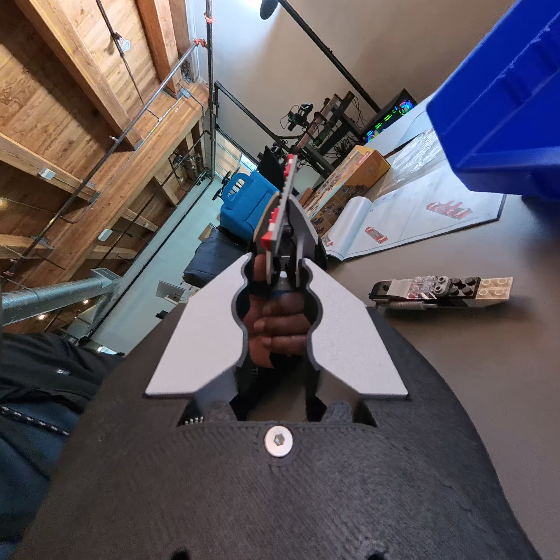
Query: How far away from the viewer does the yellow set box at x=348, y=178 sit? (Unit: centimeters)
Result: approximately 46.0 cm
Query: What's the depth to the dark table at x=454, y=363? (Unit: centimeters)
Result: approximately 15.1 cm
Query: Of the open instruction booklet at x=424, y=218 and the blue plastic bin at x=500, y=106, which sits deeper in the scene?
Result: the open instruction booklet
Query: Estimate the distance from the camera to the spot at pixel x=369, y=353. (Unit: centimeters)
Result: approximately 7.6 cm
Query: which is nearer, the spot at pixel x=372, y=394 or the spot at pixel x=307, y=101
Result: the spot at pixel x=372, y=394
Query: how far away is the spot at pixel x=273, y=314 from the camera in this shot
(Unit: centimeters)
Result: approximately 23.0 cm
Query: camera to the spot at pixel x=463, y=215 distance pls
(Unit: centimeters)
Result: approximately 22.0 cm
